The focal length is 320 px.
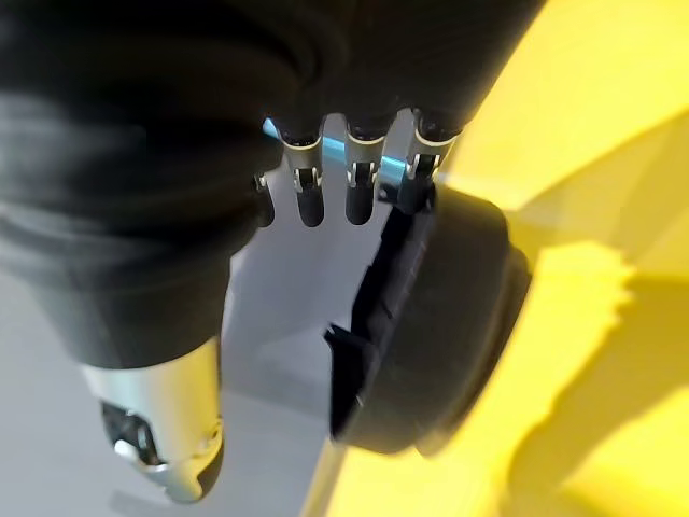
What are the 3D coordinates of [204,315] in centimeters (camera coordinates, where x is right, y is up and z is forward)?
(-3.2, -1.1, 7.9)

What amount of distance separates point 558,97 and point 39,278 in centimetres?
24.1

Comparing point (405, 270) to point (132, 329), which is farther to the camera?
point (405, 270)

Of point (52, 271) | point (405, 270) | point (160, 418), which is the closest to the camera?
point (52, 271)

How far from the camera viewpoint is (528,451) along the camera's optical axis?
6.73 inches

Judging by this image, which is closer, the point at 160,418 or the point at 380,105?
the point at 380,105

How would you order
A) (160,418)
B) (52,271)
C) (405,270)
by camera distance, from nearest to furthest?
1. (52,271)
2. (160,418)
3. (405,270)

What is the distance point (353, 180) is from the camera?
132mm

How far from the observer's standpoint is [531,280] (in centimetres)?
13.9

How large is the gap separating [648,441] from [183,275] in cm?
21.6

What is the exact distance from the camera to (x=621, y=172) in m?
0.175

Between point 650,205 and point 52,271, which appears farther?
point 650,205

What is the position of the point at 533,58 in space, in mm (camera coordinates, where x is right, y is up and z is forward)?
(90, 97, 148)

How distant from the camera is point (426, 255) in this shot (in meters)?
0.121

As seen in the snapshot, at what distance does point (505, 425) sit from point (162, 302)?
184mm

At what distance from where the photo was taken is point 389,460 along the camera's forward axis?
0.763 feet

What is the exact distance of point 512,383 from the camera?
0.175 m

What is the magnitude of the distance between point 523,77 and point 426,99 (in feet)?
0.414

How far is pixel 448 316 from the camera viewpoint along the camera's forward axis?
12.1 centimetres

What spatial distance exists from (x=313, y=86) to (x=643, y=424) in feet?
0.689

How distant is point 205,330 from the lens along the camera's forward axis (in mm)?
83

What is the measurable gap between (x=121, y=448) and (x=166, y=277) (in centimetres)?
7.8

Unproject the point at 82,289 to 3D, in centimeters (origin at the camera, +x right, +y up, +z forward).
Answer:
(-4.7, -0.3, 6.0)
